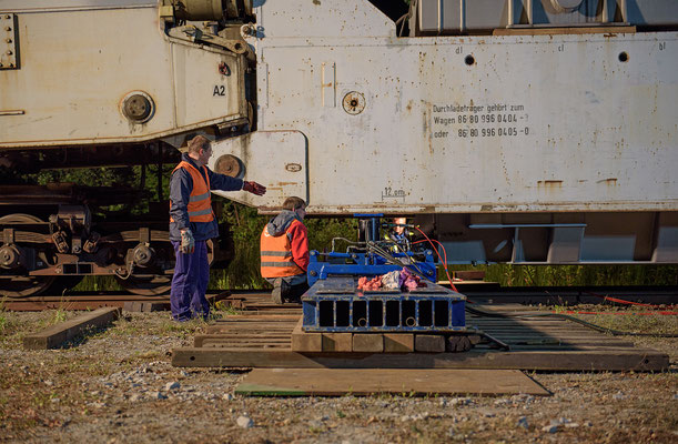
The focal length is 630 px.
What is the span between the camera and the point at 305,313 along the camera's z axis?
4.21 m

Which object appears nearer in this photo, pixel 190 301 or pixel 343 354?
pixel 343 354

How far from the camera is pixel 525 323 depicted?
5.52m

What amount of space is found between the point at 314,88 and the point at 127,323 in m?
3.19

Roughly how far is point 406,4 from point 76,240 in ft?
16.8

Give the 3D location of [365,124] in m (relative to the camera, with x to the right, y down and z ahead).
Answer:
(0.29, -1.07, 6.91)

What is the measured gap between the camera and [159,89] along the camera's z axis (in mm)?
6957

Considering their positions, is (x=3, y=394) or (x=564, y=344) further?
(x=564, y=344)

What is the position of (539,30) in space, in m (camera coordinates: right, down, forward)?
(2.19, -2.09, 6.83)

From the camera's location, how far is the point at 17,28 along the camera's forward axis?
701 cm

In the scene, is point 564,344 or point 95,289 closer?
point 564,344

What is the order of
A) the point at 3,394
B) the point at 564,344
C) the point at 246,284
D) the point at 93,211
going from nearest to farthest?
the point at 3,394
the point at 564,344
the point at 93,211
the point at 246,284

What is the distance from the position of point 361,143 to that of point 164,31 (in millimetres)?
2500

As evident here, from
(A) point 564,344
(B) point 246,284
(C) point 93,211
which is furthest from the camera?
(B) point 246,284

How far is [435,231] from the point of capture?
718 cm

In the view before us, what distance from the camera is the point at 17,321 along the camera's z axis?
6.53m

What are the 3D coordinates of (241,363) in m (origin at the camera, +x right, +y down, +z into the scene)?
(-0.68, 0.98, 4.33)

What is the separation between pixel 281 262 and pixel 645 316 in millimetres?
3895

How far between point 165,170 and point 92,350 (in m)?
7.27

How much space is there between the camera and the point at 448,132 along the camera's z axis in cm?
685

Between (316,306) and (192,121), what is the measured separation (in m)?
3.61

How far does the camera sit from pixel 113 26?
22.8 feet

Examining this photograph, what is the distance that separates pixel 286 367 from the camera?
14.0ft
